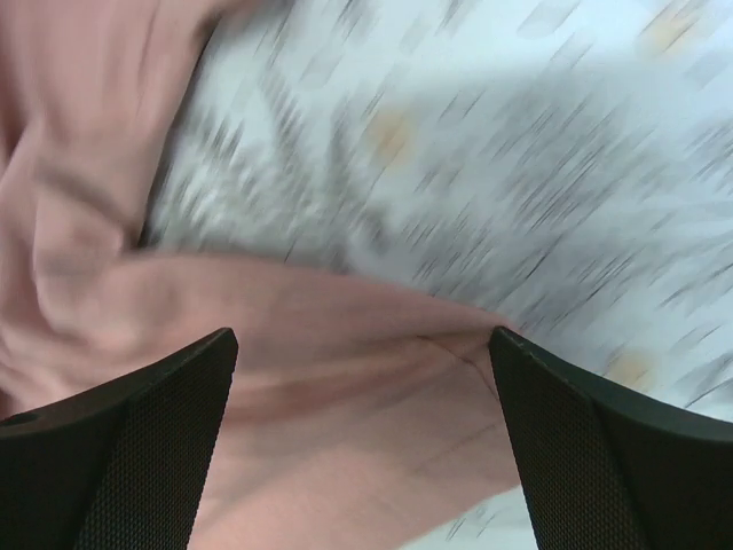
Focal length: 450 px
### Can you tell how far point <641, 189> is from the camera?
12.5 centimetres

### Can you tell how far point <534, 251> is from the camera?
13.9 centimetres

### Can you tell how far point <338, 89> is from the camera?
13.9 centimetres

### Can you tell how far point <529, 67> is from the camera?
12.3 centimetres

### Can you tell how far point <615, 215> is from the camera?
12.9 centimetres

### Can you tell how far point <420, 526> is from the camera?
18.3 centimetres

